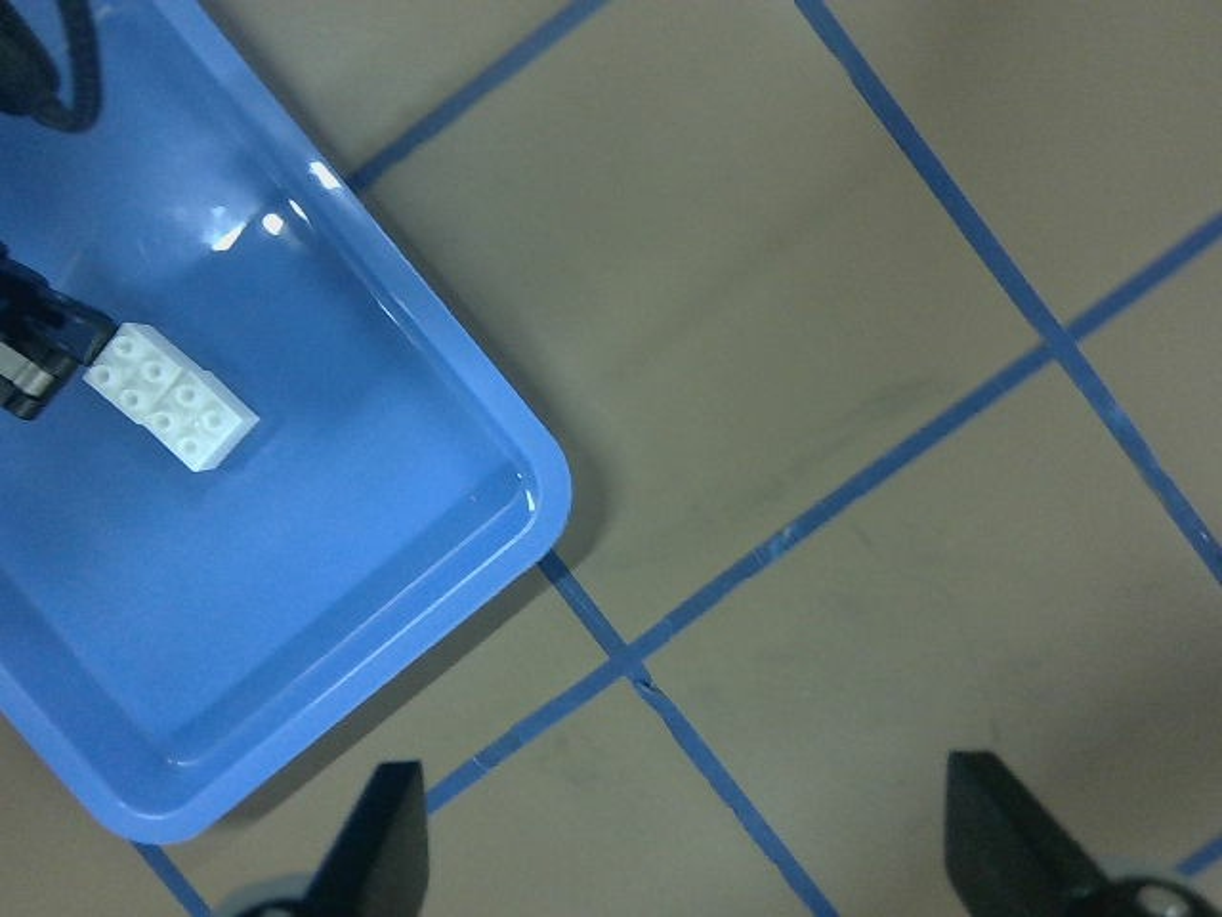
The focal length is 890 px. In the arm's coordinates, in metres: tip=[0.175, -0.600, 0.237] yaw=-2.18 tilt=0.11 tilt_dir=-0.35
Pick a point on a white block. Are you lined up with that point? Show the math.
White block: at (142, 373)
Where the gripper would land: (659, 584)
Gap right in the picture ≈ -0.220 m
Gap up in the picture ≈ 0.098 m
Picture right, in the arm's axes = (cos(yaw), sin(yaw)) = (cos(-2.18), sin(-2.18)) = (-0.572, -0.820)
Picture up, in the arm's axes = (-sin(yaw), cos(yaw)) = (0.820, -0.572)
Move = gap right × picture right + gap up × picture up = -0.220 × (-0.572, -0.820) + 0.098 × (0.820, -0.572) = (0.206, 0.124) m
Goal = tip + move = (0.175, -0.600) + (0.206, 0.124) = (0.381, -0.476) m
Distance to move = √(0.206² + 0.124²) = 0.240 m
Lined up (within 0.02 m)? 0.240 ≥ 0.02, so no
